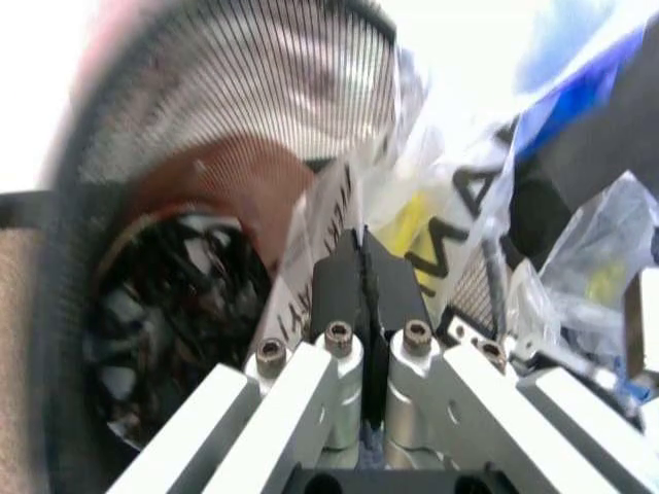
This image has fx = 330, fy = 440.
The camera sees the spot at x=267, y=44 at a depth of 36.8 cm.
The spot at x=615, y=222 sits 64.6 cm from the camera.
Comparing the spot at x=347, y=113 and the spot at x=36, y=26, the smaller distance from the camera belongs to the spot at x=36, y=26.
In camera coordinates, the spot at x=259, y=80 has a depth of 38.8 cm.
From the spot at x=41, y=165 to the spot at x=259, y=80 it is 26.9 cm.
